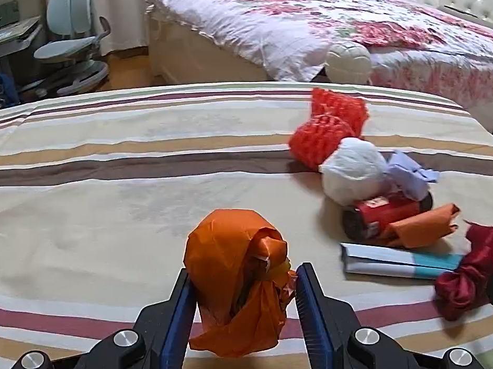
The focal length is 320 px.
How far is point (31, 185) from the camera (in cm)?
23.5
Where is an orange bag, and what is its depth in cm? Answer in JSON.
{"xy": [236, 262], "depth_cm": 9.7}
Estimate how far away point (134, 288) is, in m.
0.17
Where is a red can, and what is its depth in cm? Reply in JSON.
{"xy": [364, 222], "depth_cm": 18.1}
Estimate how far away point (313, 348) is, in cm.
8.6
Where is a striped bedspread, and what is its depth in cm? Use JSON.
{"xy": [50, 222], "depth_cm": 20.4}
